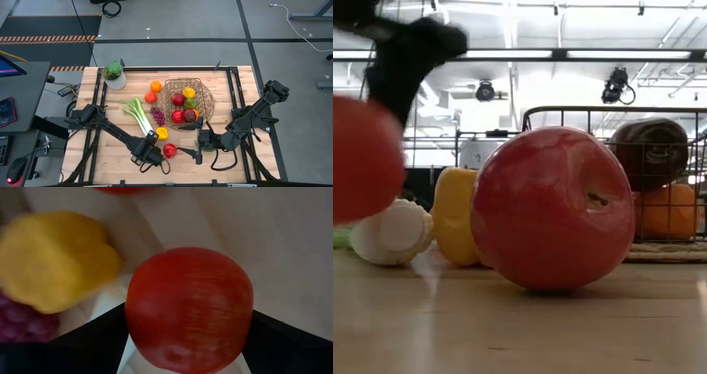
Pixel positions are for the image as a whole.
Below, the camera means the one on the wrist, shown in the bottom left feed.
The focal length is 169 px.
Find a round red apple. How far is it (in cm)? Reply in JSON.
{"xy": [190, 309], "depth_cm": 6.7}
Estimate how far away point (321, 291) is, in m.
0.153
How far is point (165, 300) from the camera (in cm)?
6.9
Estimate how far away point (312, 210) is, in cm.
13.3
